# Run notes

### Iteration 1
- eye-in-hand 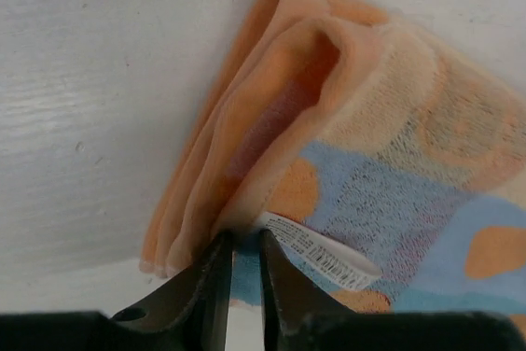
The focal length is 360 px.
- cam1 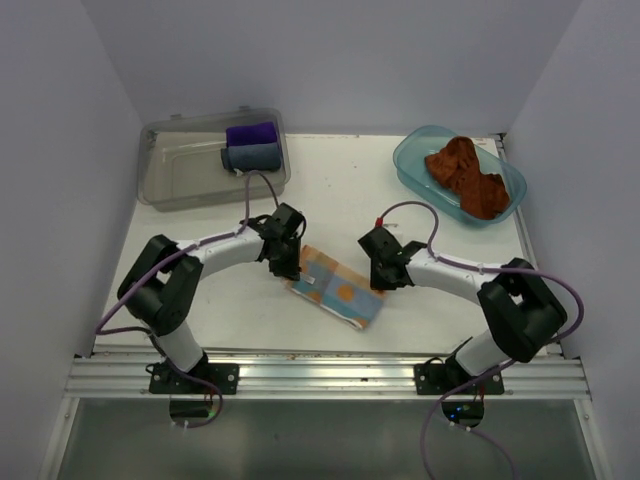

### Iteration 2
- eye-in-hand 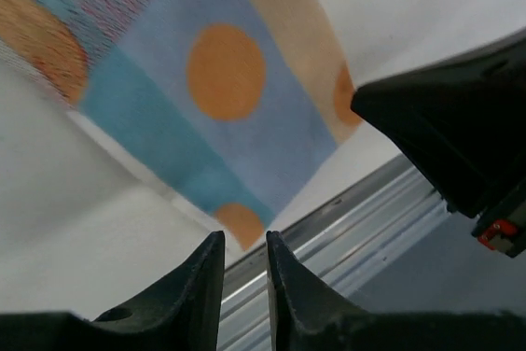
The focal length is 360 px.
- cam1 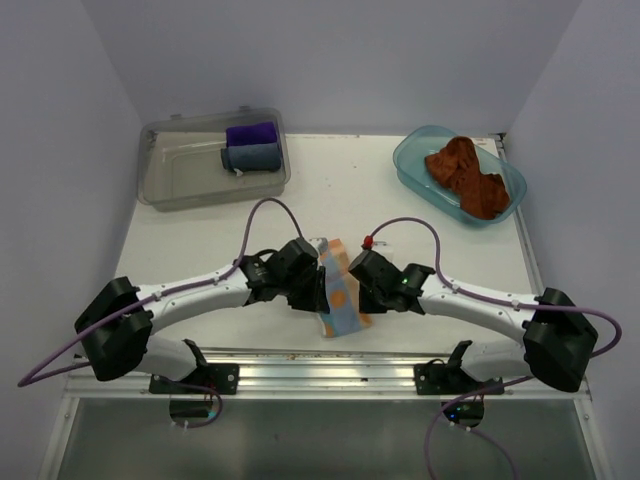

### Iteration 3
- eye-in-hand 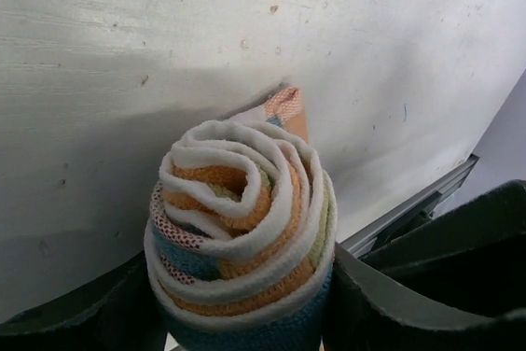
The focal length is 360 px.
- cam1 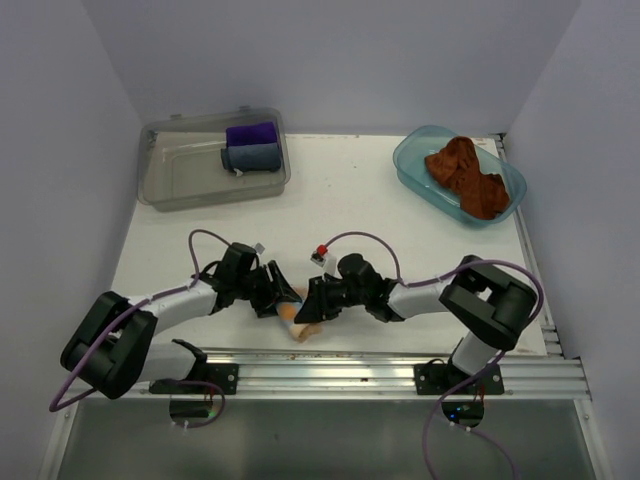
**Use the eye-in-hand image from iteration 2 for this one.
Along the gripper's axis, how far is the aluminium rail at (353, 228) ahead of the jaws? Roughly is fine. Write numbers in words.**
Three inches

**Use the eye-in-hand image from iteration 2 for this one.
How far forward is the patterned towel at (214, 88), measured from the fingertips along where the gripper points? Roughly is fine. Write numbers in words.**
Three inches

